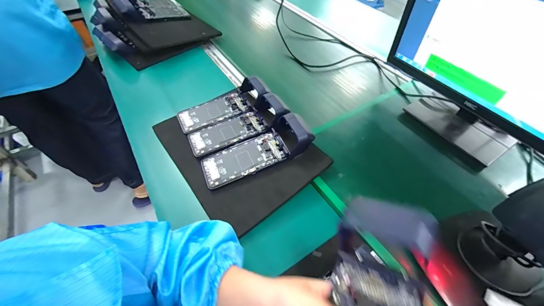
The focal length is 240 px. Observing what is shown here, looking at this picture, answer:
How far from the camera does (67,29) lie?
0.716 metres

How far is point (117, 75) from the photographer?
68.3 centimetres

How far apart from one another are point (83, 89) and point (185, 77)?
14.52 inches

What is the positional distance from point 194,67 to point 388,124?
22.62 inches

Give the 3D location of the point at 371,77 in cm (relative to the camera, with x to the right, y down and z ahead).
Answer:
(33.2, -25.1, 79.4)

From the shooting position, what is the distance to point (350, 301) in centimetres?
22.9

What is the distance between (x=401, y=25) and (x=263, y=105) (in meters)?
0.363

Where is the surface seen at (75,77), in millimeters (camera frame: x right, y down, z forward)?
(-616, -237, 745)

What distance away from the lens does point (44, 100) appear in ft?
2.504

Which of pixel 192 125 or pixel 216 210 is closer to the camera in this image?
pixel 216 210

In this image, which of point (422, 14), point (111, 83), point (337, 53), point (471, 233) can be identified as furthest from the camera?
point (337, 53)

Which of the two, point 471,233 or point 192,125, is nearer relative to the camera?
point 471,233

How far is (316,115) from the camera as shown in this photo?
35.19 inches

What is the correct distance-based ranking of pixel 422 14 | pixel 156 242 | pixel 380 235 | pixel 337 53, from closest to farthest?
pixel 380 235
pixel 156 242
pixel 422 14
pixel 337 53

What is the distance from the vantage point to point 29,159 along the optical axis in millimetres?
1304

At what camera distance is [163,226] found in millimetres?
352

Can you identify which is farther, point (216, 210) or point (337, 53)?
point (337, 53)

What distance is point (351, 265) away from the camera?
0.246 metres

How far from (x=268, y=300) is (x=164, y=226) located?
0.634ft

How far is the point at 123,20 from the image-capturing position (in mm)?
725

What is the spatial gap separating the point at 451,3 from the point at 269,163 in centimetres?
45.7

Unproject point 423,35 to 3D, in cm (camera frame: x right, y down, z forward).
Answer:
(32.7, -25.2, 51.3)

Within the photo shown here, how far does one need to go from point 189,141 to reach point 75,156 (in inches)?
31.87
